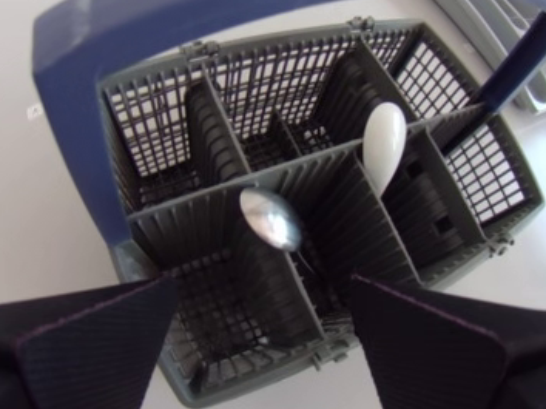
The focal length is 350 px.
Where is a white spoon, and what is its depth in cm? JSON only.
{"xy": [383, 138], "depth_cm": 15.2}
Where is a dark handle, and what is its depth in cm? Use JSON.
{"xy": [517, 60], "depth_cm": 14.2}
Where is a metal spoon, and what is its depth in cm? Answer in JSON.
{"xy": [275, 219], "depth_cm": 13.9}
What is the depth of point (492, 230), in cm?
17.2
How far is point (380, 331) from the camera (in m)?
0.084
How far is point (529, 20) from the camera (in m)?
0.413
